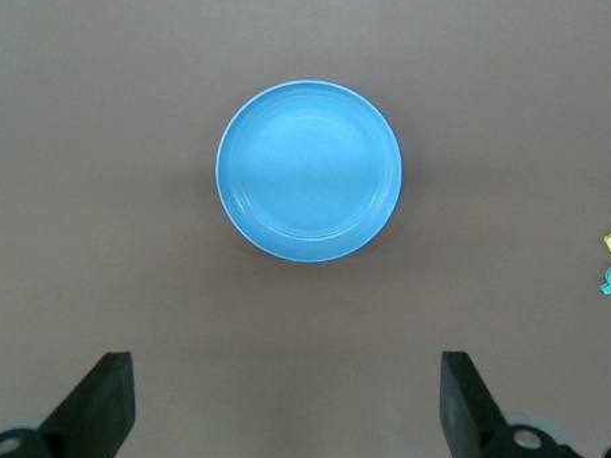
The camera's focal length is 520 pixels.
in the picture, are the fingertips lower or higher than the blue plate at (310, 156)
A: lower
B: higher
A

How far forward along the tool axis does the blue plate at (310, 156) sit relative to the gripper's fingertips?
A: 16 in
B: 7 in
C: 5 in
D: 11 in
A

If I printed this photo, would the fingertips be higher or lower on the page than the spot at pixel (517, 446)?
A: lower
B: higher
B

